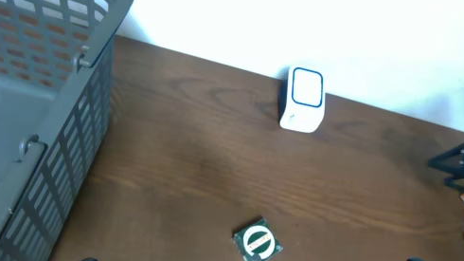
breadth of the green packet @ x=256, y=241 = 6.5 cm
the green packet @ x=256, y=241 camera depth = 51.9 cm
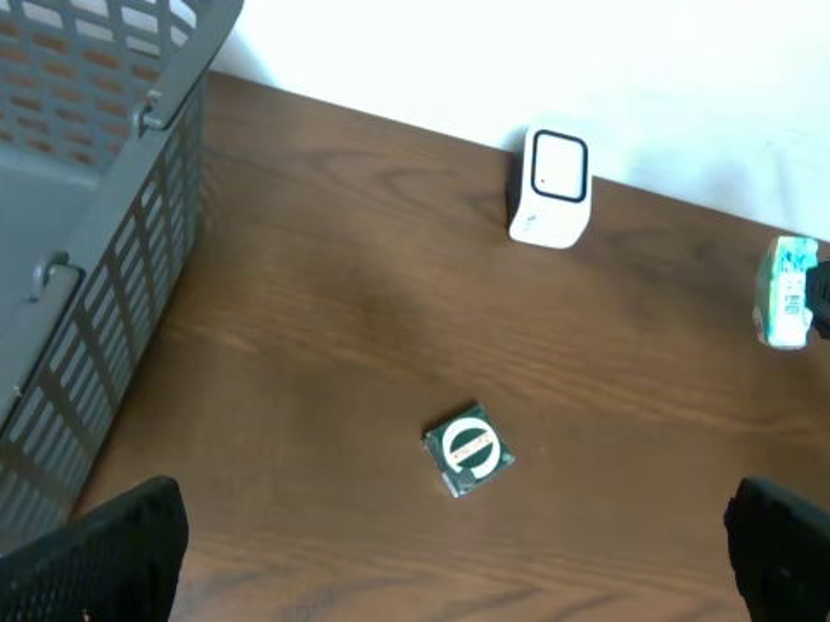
the green packet @ x=780, y=313 camera depth = 38.4 cm
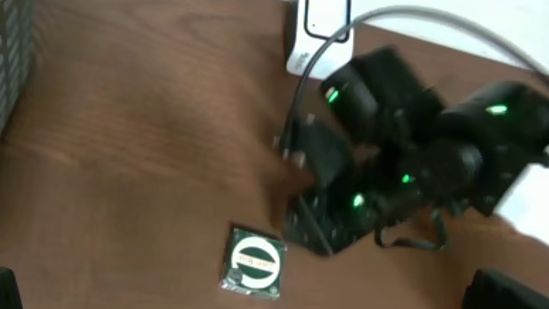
the green packet camera depth = 52.4 cm
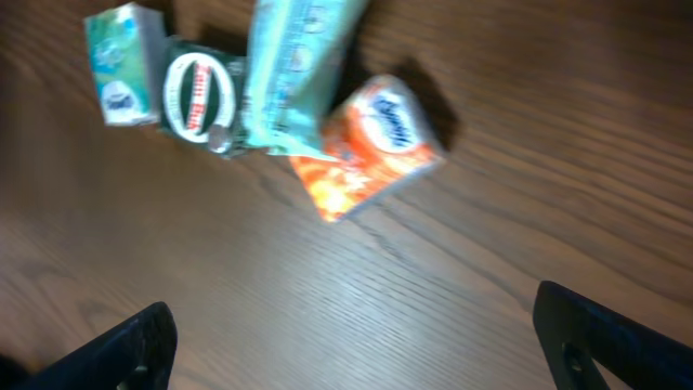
the yellow snack pack camera depth = 17.5 cm
